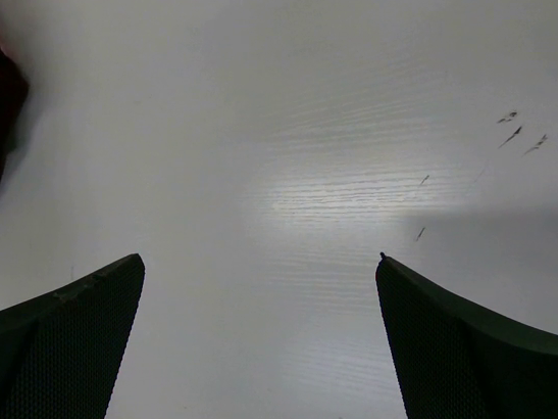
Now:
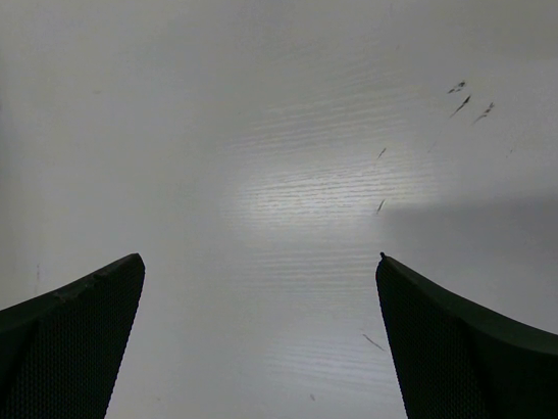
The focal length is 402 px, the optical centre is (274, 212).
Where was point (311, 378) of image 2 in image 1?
[341, 400]
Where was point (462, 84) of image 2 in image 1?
[514, 114]
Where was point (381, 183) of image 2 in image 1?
[422, 209]
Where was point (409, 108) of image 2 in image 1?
[456, 135]
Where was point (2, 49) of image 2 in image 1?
[46, 55]
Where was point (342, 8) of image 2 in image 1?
[389, 30]
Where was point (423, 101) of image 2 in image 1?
[471, 129]
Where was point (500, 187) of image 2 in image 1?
[550, 222]
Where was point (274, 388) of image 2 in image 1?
[303, 407]
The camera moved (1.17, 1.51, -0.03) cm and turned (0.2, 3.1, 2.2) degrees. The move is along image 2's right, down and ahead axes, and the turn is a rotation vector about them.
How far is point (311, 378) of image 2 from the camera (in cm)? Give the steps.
Same point in image 1: (341, 400)
Lens distortion: small
Without the rotation = (341, 400) rotated by (-0.2, -3.1, -2.2) degrees = (326, 398)
Parallax in y = 398 − 378 = 20 px
Pixels from centre = 398 − 212 = 186 px
Depth = (focal length × move down − pixels from centre × move ahead) / parallax = (402 × 1.51 − 186 × (-0.03)) / 20 = (607.02 − (-5.58)) / 20 = 612.6 / 20 = 30.6 cm
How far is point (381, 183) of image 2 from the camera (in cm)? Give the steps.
Same point in image 1: (422, 209)
Lens distortion: small
Without the rotation = (422, 209) rotated by (-0.2, -3.1, -2.2) degrees = (398, 205)
Parallax in y = 205 − 183 = 22 px
Pixels from centre = 205 − 212 = -7 px
Depth = (focal length × move down − pixels from centre × move ahead) / parallax = (402 × 1.51 − (-7) × (-0.03)) / 22 = (607.02 − 0.21) / 22 = 606.81 / 22 = 27.6 cm
